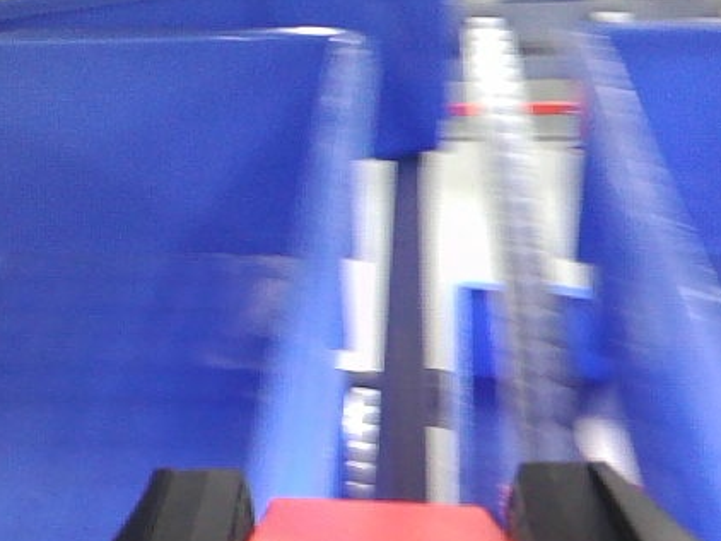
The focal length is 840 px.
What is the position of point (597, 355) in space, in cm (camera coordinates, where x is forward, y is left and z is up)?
(52.5, -14.8, -5.3)

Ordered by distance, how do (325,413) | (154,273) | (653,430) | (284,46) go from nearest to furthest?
(325,413) < (653,430) < (284,46) < (154,273)

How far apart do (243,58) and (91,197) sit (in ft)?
0.508

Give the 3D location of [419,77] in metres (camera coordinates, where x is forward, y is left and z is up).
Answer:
(0.646, -0.045, 0.147)

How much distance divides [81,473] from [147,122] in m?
0.234

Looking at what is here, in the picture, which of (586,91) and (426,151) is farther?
(426,151)

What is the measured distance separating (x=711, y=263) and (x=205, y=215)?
0.361 metres

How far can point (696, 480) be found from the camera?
0.316 meters

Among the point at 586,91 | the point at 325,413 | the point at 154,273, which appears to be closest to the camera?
the point at 325,413

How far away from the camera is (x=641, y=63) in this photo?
0.531 metres

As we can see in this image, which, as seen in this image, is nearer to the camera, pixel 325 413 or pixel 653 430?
pixel 325 413

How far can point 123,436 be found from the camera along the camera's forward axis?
1.618ft

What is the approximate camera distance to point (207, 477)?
0.336ft

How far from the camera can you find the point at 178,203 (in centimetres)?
60.5

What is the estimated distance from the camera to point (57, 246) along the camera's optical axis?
2.067 ft

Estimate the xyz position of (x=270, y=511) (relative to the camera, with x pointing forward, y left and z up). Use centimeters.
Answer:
(11.1, 1.2, -3.2)

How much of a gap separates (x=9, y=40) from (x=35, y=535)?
0.308m

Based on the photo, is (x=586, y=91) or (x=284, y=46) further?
(x=284, y=46)

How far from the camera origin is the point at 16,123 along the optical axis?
0.576m

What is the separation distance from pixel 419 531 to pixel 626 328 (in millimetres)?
402

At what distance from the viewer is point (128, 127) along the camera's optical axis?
573mm

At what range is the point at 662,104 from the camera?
0.545 metres

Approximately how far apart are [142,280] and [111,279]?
23 mm
